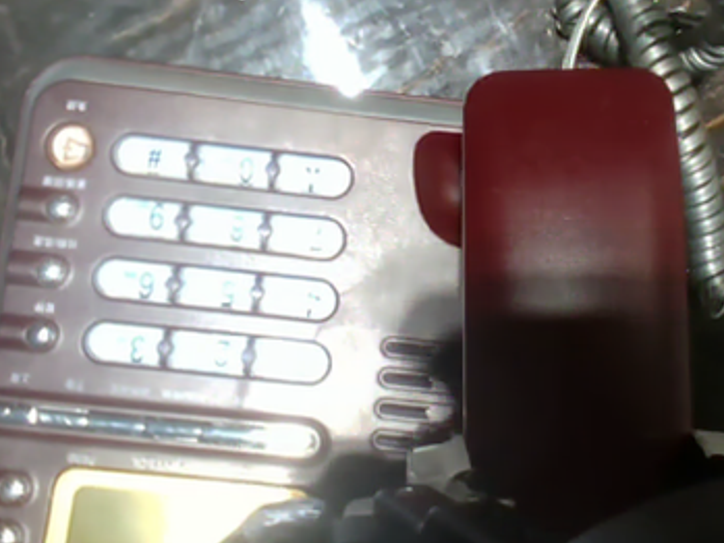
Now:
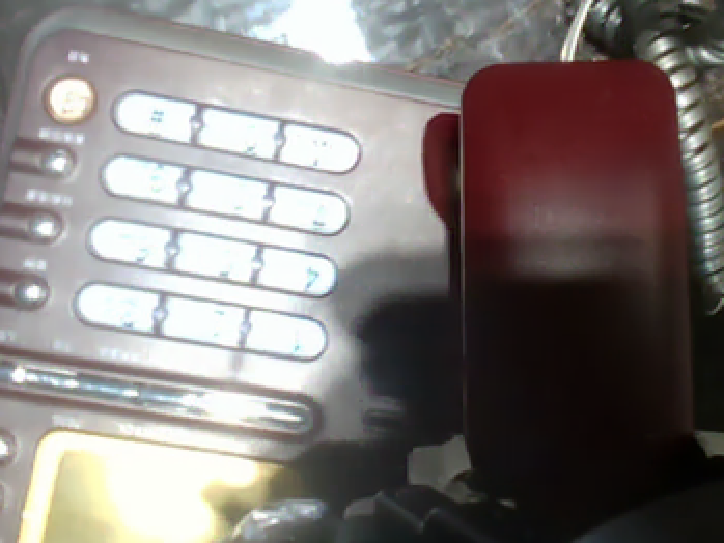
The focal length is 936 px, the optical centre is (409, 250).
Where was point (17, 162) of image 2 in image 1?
[24, 211]
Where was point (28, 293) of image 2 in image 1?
[39, 336]
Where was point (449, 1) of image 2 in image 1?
[434, 22]
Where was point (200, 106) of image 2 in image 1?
[195, 143]
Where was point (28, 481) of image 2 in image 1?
[46, 519]
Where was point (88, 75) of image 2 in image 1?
[86, 122]
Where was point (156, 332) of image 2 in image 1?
[163, 366]
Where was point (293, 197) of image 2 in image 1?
[290, 225]
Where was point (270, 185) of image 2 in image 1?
[266, 214]
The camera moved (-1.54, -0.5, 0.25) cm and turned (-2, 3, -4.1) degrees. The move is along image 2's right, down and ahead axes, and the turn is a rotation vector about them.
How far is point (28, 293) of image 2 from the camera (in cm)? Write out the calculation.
Same point in image 1: (39, 336)
Lens distortion: small
Without the rotation = (39, 336) rotated by (2, -3, 4.1) degrees = (-22, 276)
Disparity in x = -22 - 28 = -50 px
Pixels from centre = -22 - 409 = -431 px
Depth = (focal length * move right - pixels from centre * move ahead) / disparity = (936 * (-1.54) - (-431) * 0.25) / (-50) = (-1441.44 - (-107.75)) / (-50) = -1333.69 / (-50) = 26.7 cm
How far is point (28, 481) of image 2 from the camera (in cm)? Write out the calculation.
Same point in image 1: (46, 519)
Lens distortion: small
Without the rotation = (46, 519) rotated by (2, -3, 4.1) degrees = (-26, 461)
Disparity in x = -26 - 28 = -54 px
Pixels from centre = -26 - 409 = -435 px
Depth = (focal length * move right - pixels from centre * move ahead) / disparity = (936 * (-1.54) - (-435) * 0.25) / (-54) = (-1441.44 - (-108.75)) / (-54) = -1332.69 / (-54) = 24.7 cm
